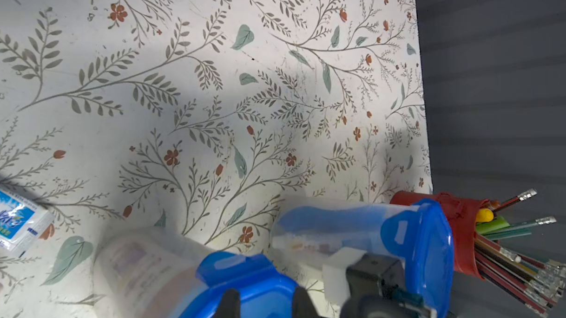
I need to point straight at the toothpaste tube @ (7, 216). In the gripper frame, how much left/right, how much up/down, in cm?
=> left by 15.4 centimeters, down by 4.3 centimeters
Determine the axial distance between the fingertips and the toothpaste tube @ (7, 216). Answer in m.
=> 0.084 meters
